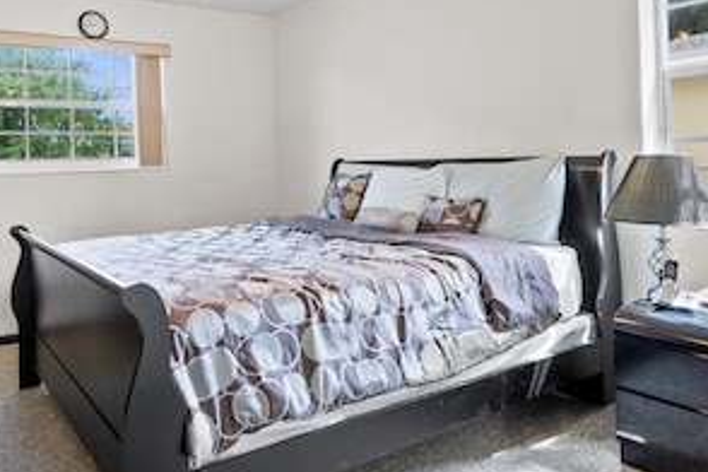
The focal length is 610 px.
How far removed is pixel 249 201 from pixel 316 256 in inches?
105

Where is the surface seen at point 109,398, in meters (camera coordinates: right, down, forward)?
(-0.80, 0.51, 1.96)

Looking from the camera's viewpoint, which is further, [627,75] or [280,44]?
[280,44]

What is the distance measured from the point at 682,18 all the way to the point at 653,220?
1.11 m

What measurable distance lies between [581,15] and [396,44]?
4.42 ft

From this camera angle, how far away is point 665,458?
2508mm

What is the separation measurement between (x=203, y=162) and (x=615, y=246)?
3147 millimetres

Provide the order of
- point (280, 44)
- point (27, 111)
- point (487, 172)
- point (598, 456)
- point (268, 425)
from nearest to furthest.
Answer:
1. point (268, 425)
2. point (598, 456)
3. point (487, 172)
4. point (27, 111)
5. point (280, 44)

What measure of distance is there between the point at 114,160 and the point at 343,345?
3.21 metres

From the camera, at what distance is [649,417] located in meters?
2.52

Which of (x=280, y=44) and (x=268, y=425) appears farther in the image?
(x=280, y=44)

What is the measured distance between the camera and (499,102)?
3552 mm

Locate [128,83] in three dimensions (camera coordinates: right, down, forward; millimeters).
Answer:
(-1811, -1229, 4535)

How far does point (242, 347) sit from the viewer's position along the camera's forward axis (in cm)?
187

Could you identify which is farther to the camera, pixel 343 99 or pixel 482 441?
pixel 343 99

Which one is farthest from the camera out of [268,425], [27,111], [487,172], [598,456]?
[27,111]

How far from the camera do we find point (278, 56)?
519 centimetres

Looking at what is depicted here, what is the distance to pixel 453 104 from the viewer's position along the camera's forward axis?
380cm

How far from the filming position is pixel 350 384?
2082 millimetres

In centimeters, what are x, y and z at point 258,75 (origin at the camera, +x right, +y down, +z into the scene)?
(-87, -144, 516)

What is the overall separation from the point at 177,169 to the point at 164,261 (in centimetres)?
229

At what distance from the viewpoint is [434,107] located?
3917 mm

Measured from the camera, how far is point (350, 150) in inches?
181
